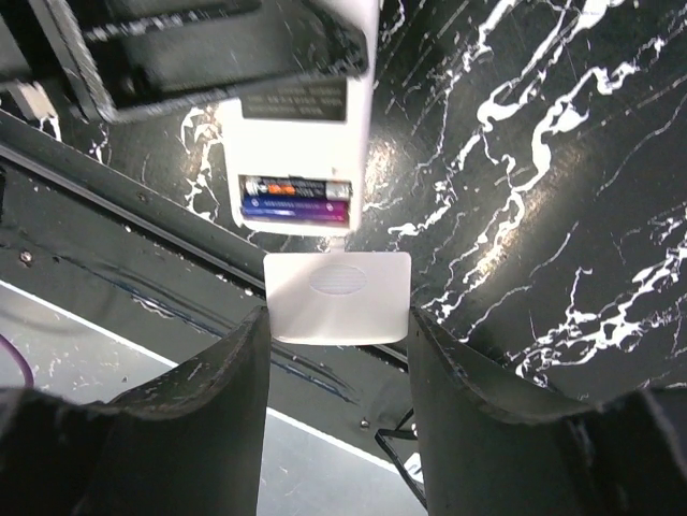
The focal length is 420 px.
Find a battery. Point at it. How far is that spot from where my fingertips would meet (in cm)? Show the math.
Where the fingertips would meet: at (342, 317), depth ~ 14.9 cm
Battery: at (259, 187), depth ~ 16.3 cm
Ahead = object depth - fingertip depth = 16.3 - 14.9 = 1.4 cm
Right of the fingertips ~ -3.2 cm
Down from the fingertips ~ -4.8 cm
Straight-line distance = sqrt(ahead**2 + right**2 + down**2) = sqrt(1.4**2 + (-3.2)**2 + (-4.8)**2) = 5.9 cm
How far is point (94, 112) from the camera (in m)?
0.124
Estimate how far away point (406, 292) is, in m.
0.144
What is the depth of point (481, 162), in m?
0.294
